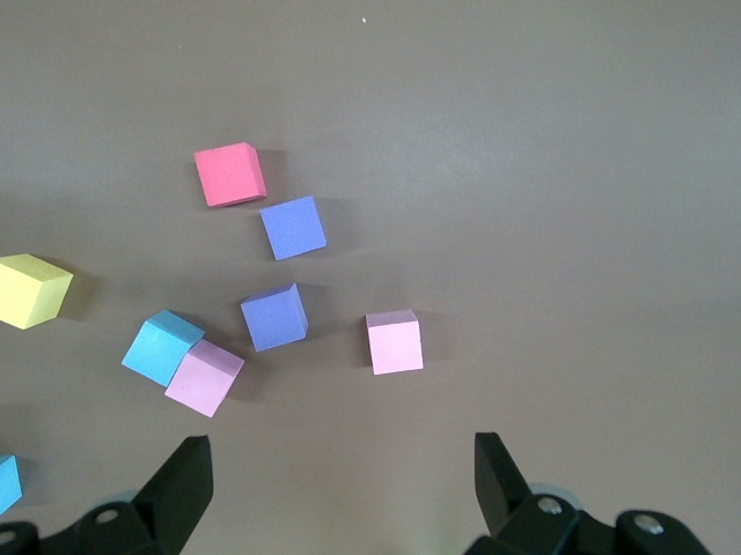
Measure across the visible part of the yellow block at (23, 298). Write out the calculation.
Real span ≈ 8.4 cm
Edge pixels: (12, 324), (40, 259)
Apparent span = sqrt((40 - 12)^2 + (324 - 259)^2) = 71 px
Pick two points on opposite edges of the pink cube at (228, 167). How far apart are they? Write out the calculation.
Real span ≈ 6.1 cm
Edge pixels: (224, 147), (236, 202)
Apparent span = sqrt((236 - 224)^2 + (202 - 147)^2) = 56 px
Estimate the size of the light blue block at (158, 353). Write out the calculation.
Real span ≈ 8.1 cm
Edge pixels: (145, 376), (180, 318)
Apparent span = sqrt((180 - 145)^2 + (376 - 318)^2) = 68 px
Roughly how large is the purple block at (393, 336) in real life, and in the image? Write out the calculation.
Real span ≈ 7.3 cm
Edge pixels: (391, 312), (398, 370)
Apparent span = sqrt((398 - 391)^2 + (370 - 312)^2) = 58 px
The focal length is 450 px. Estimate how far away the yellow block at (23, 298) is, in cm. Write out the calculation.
Depth = focal length * real span / apparent span = 450 * 8.4 / 71 = 53.2 cm
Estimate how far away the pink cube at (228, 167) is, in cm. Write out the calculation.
Depth = focal length * real span / apparent span = 450 * 6.1 / 56 = 49.0 cm
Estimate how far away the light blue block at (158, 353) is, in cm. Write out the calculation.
Depth = focal length * real span / apparent span = 450 * 8.1 / 68 = 53.6 cm
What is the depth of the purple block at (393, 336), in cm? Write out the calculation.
Depth = focal length * real span / apparent span = 450 * 7.3 / 58 = 56.6 cm
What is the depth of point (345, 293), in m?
0.585
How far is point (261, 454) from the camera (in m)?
0.614
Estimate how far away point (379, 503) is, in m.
0.634
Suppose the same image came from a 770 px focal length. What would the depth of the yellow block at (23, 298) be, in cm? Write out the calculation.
Depth = focal length * real span / apparent span = 770 * 8.4 / 71 = 91.1 cm
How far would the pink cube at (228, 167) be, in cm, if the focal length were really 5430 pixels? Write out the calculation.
Depth = focal length * real span / apparent span = 5430 * 6.1 / 56 = 591.5 cm
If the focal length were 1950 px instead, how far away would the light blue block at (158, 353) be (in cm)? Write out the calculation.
Depth = focal length * real span / apparent span = 1950 * 8.1 / 68 = 232.3 cm
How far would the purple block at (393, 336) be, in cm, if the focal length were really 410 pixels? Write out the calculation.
Depth = focal length * real span / apparent span = 410 * 7.3 / 58 = 51.6 cm
